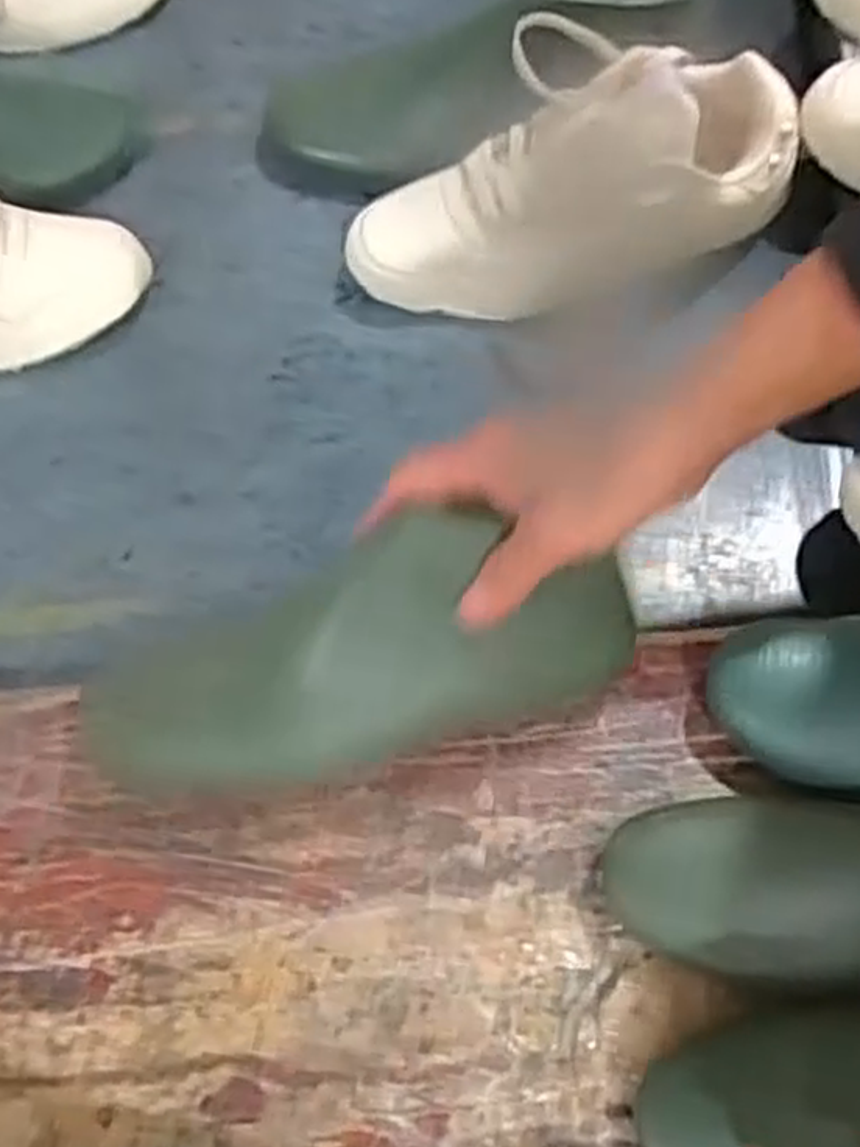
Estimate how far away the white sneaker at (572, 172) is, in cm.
63.4
